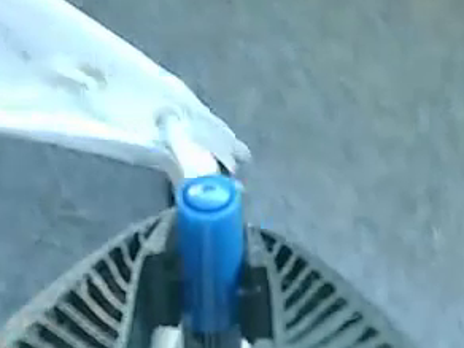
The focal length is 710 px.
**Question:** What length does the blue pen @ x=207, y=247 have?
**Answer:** 2.7 centimetres

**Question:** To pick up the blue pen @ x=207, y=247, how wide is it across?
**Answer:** 1.1 centimetres

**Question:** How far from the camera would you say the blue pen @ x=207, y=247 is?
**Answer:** 11.7 centimetres

